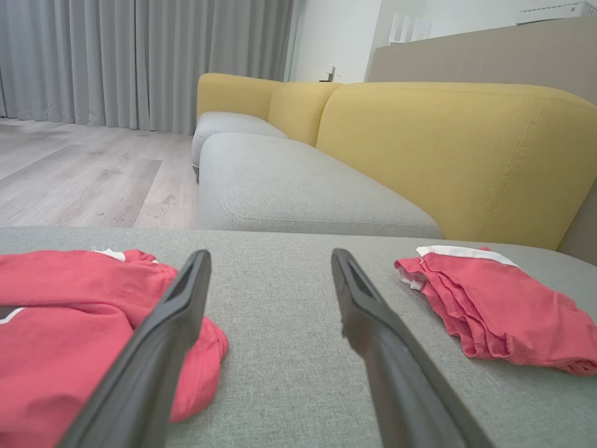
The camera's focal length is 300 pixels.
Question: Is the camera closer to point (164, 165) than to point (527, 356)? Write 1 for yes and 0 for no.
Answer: 0

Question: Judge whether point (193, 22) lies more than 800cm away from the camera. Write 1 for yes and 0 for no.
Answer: 0

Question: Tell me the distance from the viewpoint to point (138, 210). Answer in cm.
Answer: 132cm

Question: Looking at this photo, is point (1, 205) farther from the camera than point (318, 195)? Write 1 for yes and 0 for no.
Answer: 1

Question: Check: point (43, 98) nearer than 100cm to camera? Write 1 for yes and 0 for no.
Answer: 0

